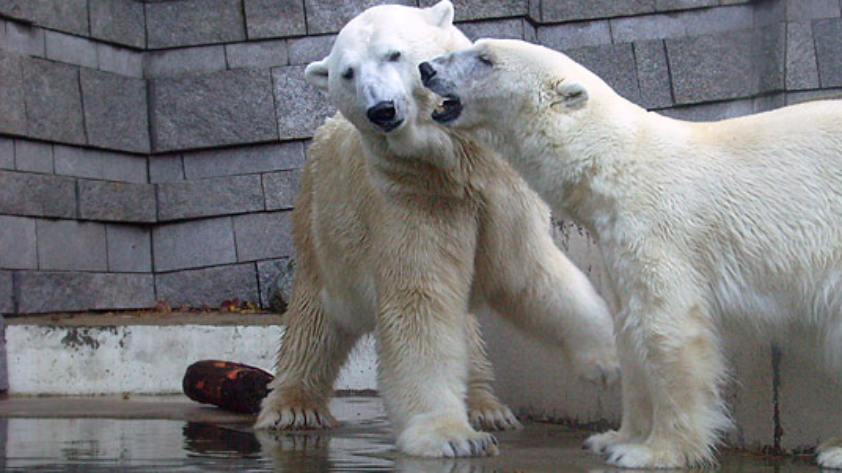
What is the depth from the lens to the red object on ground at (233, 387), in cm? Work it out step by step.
Opposite edges: (184, 373), (266, 396)
Real size across the line of sight ≈ 37.9 cm
Size in pixels = √((266 − 184)² + (396 − 373)²) = 85 px
Focal length ≈ 1560 px
Distance = focal length × real size ÷ size in pixels = 1560 × 37.9 ÷ 85 = 695.6 cm
